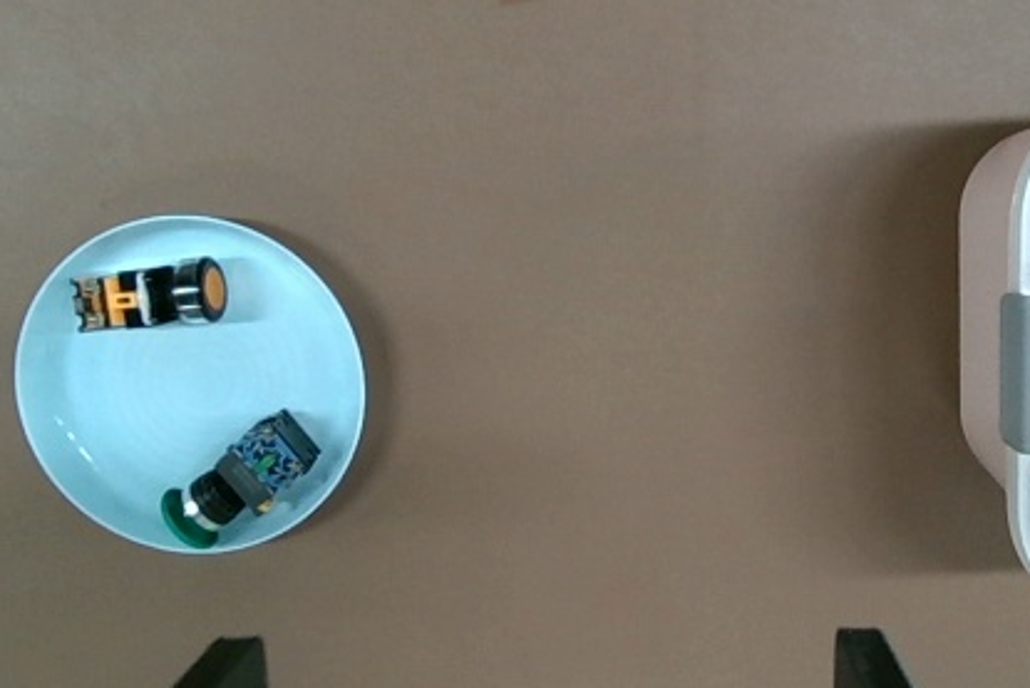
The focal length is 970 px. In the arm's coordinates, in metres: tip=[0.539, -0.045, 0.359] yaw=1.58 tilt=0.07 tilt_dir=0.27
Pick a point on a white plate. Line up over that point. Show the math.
White plate: pixel (127, 411)
Going straight down, the gripper lands at: (587, 297)
Offset right in the image ≈ -0.255 m
Offset up in the image ≈ -0.056 m
Image right, in the arm's axes = (cos(yaw), sin(yaw)) = (cos(1.58), sin(1.58)) = (-0.009, 1.000)
Image up, in the arm's axes = (-sin(yaw), cos(yaw)) = (-1.000, -0.009)
Move = offset right · image right + offset up · image up = -0.255 · (-0.009, 1.000) + (-0.056) · (-1.000, -0.009) = (0.058, -0.254) m
New position = tip + move = (0.539, -0.045) + (0.058, -0.254) = (0.597, -0.299) m
Distance to move = √(0.058² + (-0.254)²) = 0.261 m
Lined up before the move (within 0.02 m)? 0.261 ≥ 0.02, so no
